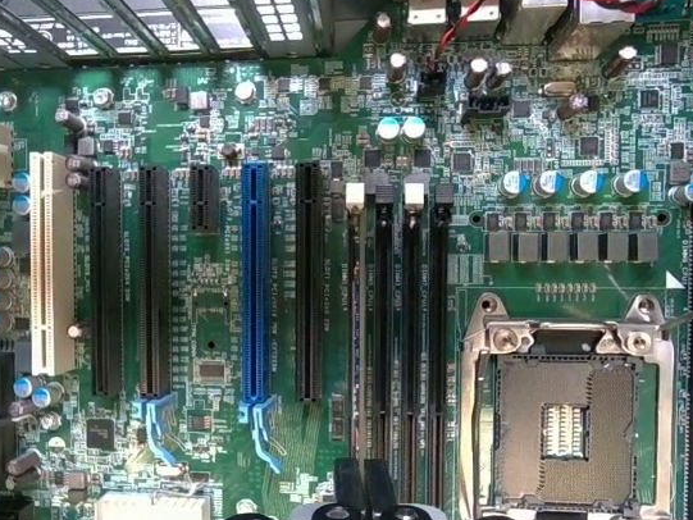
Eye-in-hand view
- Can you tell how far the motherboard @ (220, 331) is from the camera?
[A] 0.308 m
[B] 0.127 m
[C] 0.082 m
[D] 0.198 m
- [D] 0.198 m
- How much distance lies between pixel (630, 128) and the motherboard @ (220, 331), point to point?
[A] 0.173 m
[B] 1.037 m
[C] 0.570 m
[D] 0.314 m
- [A] 0.173 m
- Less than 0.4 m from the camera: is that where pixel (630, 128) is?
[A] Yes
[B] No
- [A] Yes
